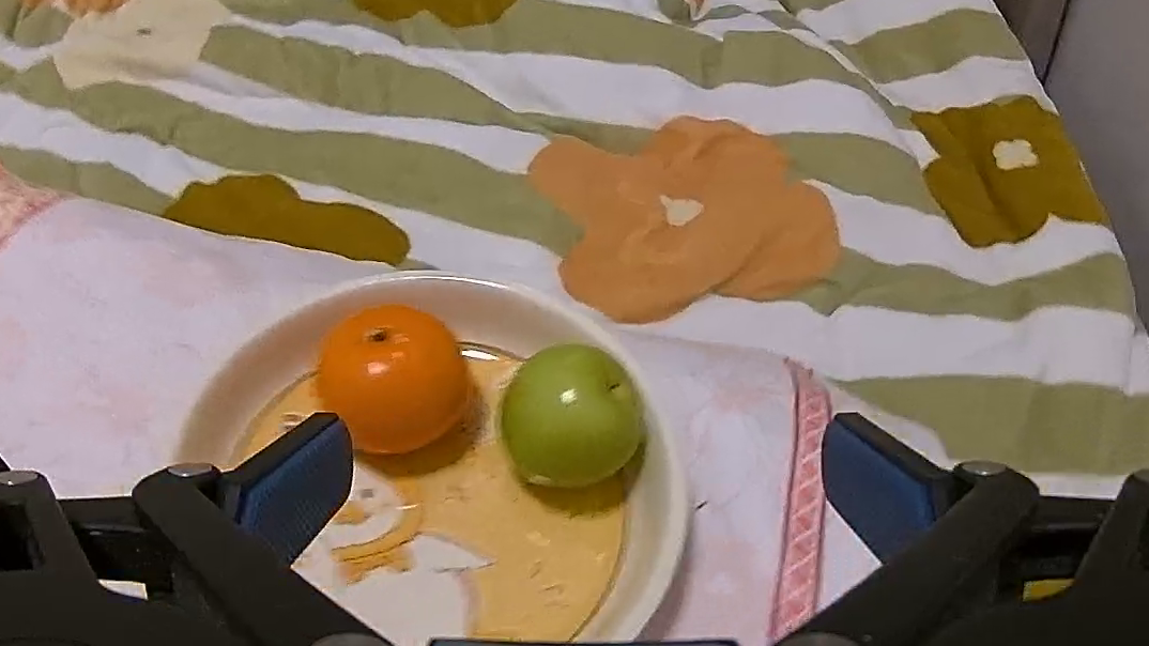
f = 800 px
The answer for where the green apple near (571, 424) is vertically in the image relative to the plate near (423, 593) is up.
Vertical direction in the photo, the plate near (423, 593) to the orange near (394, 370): up.
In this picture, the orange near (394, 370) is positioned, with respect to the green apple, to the left.
